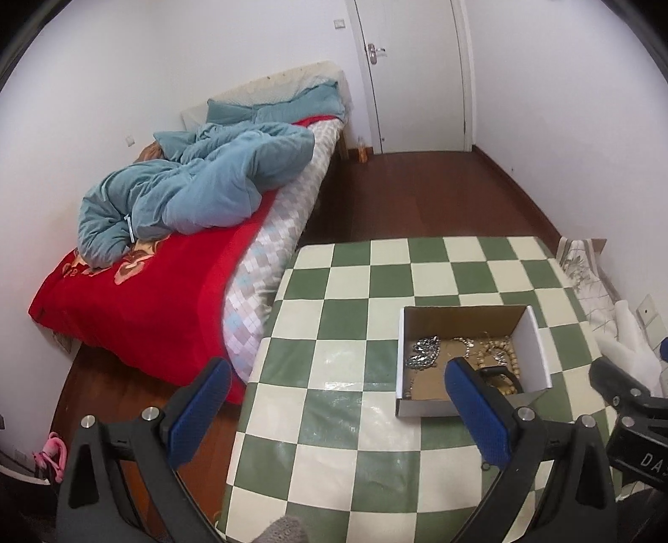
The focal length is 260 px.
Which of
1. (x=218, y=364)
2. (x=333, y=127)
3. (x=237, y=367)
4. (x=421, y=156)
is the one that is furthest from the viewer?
(x=421, y=156)

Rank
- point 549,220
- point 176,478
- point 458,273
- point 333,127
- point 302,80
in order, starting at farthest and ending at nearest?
1. point 302,80
2. point 333,127
3. point 549,220
4. point 458,273
5. point 176,478

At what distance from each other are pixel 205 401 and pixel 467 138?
260.0 cm

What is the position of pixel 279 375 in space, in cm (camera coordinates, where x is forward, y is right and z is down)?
(35.1, -8.0, 15.0)

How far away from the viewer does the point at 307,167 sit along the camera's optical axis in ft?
3.10

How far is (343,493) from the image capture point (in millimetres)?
216

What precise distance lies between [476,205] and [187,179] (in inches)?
58.64

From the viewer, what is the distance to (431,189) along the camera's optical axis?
1.59 meters

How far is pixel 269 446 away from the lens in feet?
0.89

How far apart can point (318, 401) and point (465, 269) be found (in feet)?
1.11

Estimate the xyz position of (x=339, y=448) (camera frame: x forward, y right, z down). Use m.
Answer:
(0.261, 0.006, 0.213)

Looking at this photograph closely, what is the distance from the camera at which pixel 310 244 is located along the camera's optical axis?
4.417 ft

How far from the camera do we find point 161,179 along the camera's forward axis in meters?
0.74

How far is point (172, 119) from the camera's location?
6.100 feet

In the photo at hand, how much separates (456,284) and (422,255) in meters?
0.09

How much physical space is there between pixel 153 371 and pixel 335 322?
61.2 centimetres

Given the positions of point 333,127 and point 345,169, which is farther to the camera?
point 345,169

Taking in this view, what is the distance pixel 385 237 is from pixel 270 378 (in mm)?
1043

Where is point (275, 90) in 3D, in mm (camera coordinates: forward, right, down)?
(1788, -498, -1551)

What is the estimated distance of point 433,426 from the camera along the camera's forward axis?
10.15 inches

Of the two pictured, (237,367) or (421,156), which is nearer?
(237,367)

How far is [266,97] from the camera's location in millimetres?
1829

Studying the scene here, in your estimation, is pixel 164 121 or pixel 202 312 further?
pixel 164 121
